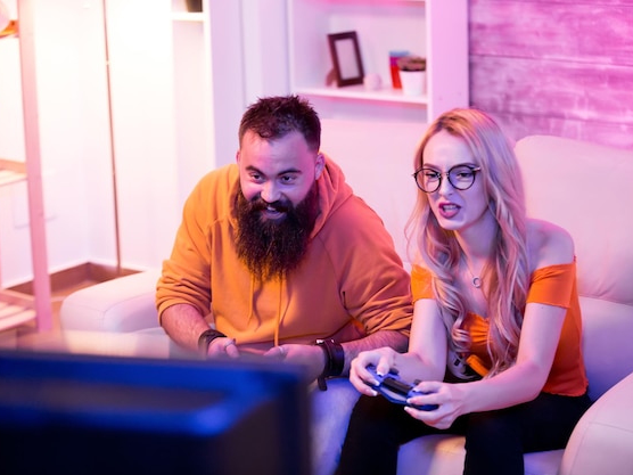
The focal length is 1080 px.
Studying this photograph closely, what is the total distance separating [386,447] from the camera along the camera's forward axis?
211cm

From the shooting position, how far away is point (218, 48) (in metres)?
3.90

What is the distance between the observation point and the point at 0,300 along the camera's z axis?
4092 millimetres

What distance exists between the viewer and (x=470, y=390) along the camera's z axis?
2011 millimetres

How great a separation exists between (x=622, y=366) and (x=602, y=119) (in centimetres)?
125

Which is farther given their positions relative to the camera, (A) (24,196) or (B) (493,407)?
(A) (24,196)

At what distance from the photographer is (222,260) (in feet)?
8.36

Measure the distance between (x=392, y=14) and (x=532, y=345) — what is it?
2.15 metres

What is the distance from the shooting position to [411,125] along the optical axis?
2.83 m

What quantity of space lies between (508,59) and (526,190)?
3.63 feet

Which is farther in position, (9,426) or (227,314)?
(227,314)

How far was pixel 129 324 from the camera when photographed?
8.73 ft

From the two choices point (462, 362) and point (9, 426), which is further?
point (462, 362)

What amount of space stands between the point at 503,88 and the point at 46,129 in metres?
2.03

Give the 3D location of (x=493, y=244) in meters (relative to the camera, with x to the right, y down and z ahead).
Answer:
(0.36, 0.01, 2.20)

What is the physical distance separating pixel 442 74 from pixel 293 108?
1235 millimetres

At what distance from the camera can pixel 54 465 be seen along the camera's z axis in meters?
0.63

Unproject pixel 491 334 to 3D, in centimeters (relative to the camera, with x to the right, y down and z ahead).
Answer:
(35, 19, 216)

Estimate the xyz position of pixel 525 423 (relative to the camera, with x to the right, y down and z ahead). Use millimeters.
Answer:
(403, 358, 2073)

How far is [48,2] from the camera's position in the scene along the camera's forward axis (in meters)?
4.43

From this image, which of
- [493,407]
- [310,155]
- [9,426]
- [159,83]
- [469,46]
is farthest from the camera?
[159,83]

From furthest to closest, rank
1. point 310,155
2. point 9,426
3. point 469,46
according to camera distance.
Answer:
1. point 469,46
2. point 310,155
3. point 9,426

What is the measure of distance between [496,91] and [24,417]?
3.13 meters
